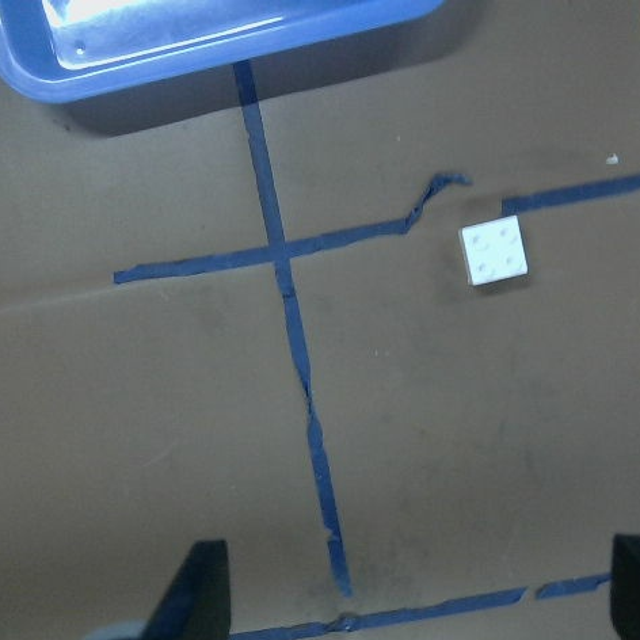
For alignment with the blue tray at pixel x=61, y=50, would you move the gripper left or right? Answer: left
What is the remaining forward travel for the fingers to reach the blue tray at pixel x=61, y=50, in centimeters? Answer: 22.7 cm
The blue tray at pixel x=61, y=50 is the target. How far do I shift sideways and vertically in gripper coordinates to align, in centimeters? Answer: left: 19.2 cm and up: 19.4 cm
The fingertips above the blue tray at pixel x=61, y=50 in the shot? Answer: no
